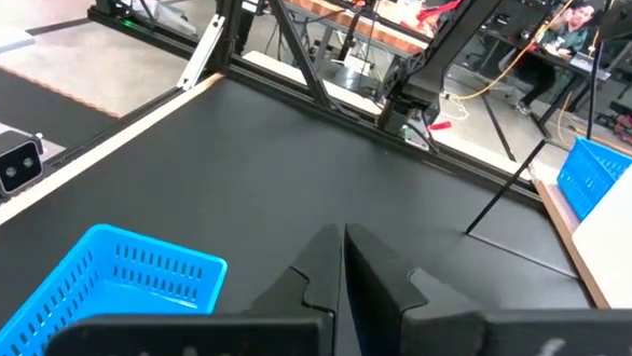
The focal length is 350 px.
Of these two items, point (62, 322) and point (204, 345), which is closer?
point (204, 345)

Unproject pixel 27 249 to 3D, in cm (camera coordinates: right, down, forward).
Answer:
(-26.3, 6.6, 31.8)

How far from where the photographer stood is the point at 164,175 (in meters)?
0.448

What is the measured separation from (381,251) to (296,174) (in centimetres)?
45.8

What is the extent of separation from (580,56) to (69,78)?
464.0 cm

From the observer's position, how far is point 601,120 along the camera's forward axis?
4.301 m

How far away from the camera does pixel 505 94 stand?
13.688ft

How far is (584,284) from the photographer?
1.790ft

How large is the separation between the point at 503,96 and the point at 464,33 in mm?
4249

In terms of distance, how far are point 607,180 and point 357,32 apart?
1.539m

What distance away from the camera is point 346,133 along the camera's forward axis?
69.7 centimetres

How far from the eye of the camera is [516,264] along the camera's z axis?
1.745ft

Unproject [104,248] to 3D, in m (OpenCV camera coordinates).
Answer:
(-0.180, 0.060, 0.297)

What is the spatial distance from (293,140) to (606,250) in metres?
0.446

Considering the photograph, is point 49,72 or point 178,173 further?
point 49,72

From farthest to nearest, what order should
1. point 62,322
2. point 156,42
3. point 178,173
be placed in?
1. point 156,42
2. point 178,173
3. point 62,322

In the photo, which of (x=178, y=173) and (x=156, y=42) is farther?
(x=156, y=42)

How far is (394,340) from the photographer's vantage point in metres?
0.063

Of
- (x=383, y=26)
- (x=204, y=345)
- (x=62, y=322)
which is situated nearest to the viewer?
(x=204, y=345)

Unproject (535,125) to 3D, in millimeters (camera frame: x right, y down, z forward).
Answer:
(2437, -581, 3879)

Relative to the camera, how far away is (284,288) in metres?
0.066

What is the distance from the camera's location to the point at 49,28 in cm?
246.5

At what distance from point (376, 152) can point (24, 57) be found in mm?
2445
